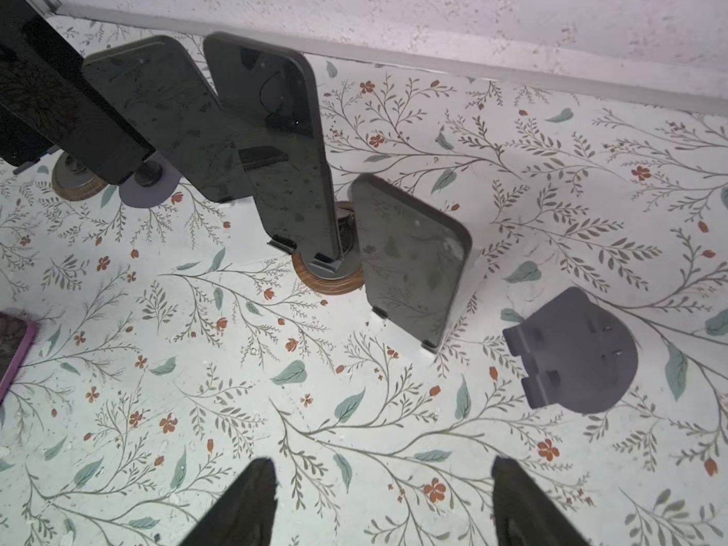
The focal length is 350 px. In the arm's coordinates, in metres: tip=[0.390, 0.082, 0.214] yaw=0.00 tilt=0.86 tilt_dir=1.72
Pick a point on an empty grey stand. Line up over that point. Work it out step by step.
Empty grey stand: at (574, 349)
Going straight down, the gripper lands at: (422, 445)
Error right in the picture ≈ 0.099 m
Error up in the picture ≈ 0.054 m
Picture right, in the arm's axes = (cos(yaw), sin(yaw)) = (cos(0.00), sin(0.00)) = (1.000, 0.000)
Picture up, in the arm's axes = (-sin(yaw), cos(yaw)) = (0.000, 1.000)
Move = error right × picture right + error up × picture up = 0.099 × (1.000, 0.000) + 0.054 × (0.000, 1.000) = (0.099, 0.054) m
Target = tip + move = (0.390, 0.082) + (0.099, 0.054) = (0.489, 0.136) m
Distance to move = √(0.099² + 0.054²) = 0.113 m
Lined up already (within 0.02 m)? 0.113 ≥ 0.02, so no
